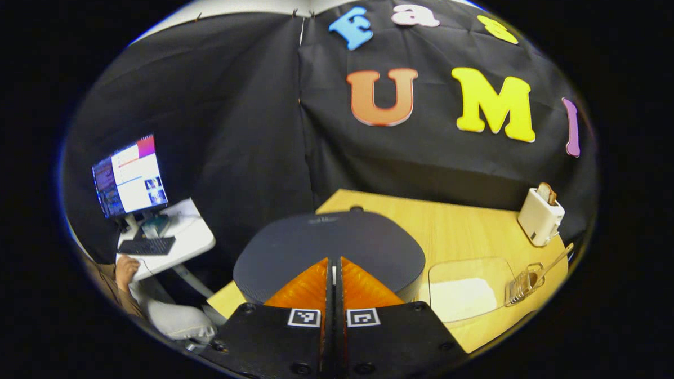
Prompt: How much distance separates the camera from point 347,68 in inches? Roughly is fine. Leave out the unit.
Response: 25

Prompt: Is point 412,96 further back in the scene than point 365,84?
Response: No.

Prompt: In terms of distance from the camera, by what margin does point 238,143 exceed point 427,249 in inches? Roughly is fine. Leave out the unit.
Response: 12

Prompt: I'd like the distance from the camera to point 485,186. [inches] Roughly is fine. Leave out the unit.
Response: 20

Prompt: If you stretched a string from point 365,84 straight to point 238,143, how long would it be in inches? Roughly is fine. Leave out the unit.
Response: 26

